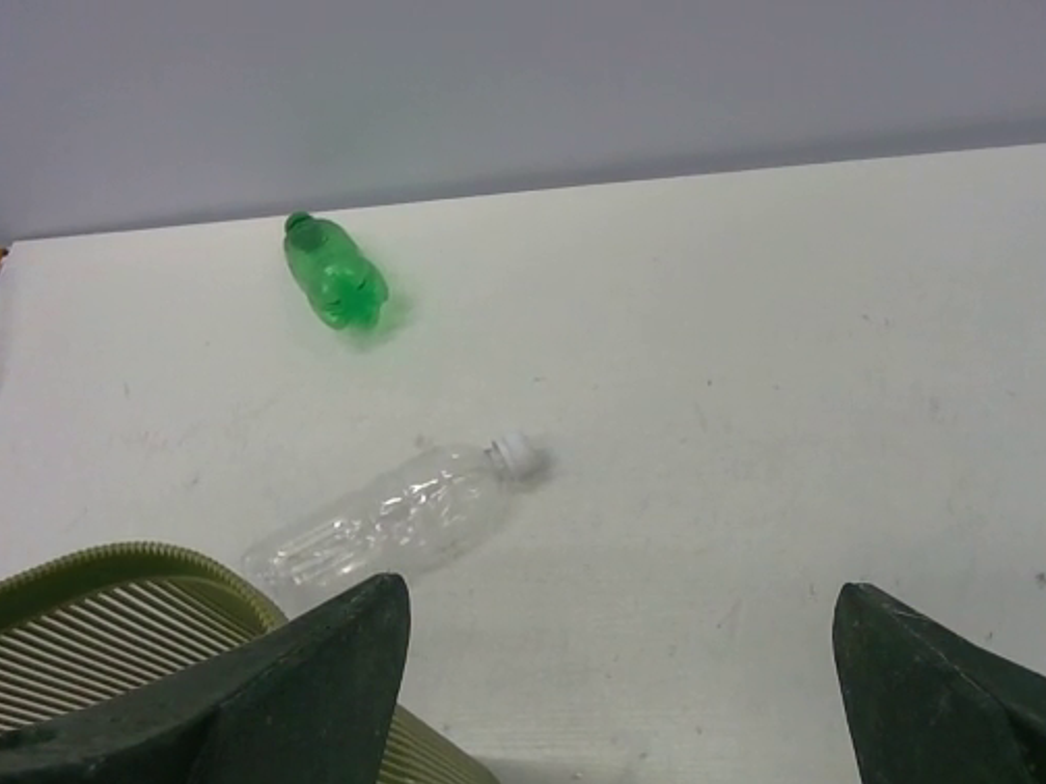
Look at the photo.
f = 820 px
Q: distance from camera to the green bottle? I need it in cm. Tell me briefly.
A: Its depth is about 63 cm.
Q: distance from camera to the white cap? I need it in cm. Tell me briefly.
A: Its depth is about 57 cm.
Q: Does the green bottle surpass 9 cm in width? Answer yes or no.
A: no
